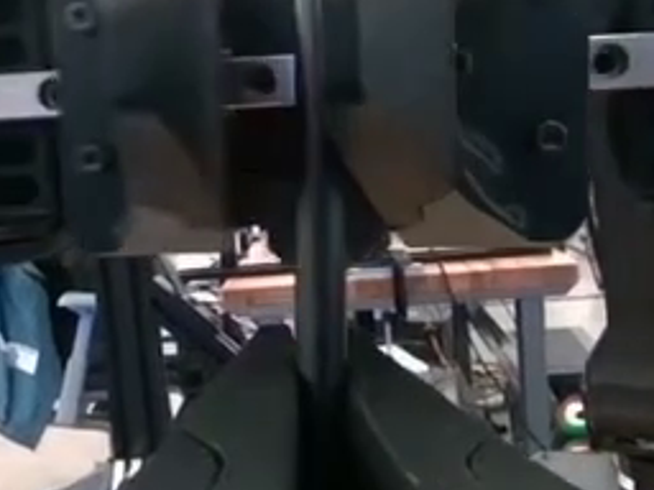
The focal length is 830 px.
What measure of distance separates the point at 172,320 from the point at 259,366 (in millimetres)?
487

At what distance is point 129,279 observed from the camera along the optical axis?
0.553 metres

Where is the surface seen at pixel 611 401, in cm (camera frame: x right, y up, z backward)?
(18.7, -10.4, -57.8)

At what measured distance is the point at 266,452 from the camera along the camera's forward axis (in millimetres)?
71

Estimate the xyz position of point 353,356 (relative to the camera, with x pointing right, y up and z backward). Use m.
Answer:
(0.003, -0.013, -0.095)

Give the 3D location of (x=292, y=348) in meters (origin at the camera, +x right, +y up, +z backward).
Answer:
(-0.004, -0.012, -0.096)

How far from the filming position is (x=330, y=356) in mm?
94

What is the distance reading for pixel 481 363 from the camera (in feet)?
8.569

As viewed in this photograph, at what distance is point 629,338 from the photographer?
56.3cm

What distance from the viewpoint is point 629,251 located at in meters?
0.553

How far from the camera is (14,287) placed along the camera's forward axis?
2.061 meters

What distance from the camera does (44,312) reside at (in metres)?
2.066

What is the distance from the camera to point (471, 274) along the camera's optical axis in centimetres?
182.9

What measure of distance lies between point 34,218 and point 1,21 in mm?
38
